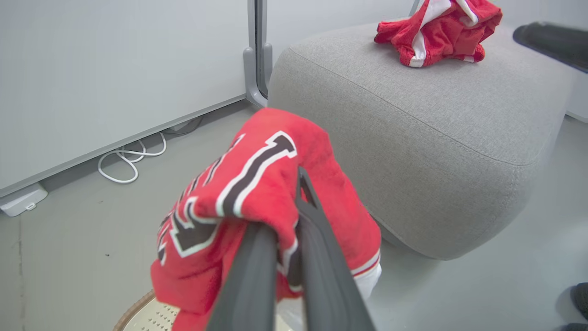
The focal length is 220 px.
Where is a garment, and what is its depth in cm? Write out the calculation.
Position in the image: (443, 32)
Edge pixels: (377, 33), (492, 33)
Size in the image = 492 − 377 = 115 px
True size ≈ 20.1 cm
Distance = focal length × true size / size in the image = 220 × 20.1 / 115 = 38.5 cm
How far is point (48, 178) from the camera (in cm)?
61.2
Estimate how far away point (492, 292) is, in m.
0.482
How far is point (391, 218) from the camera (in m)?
0.426
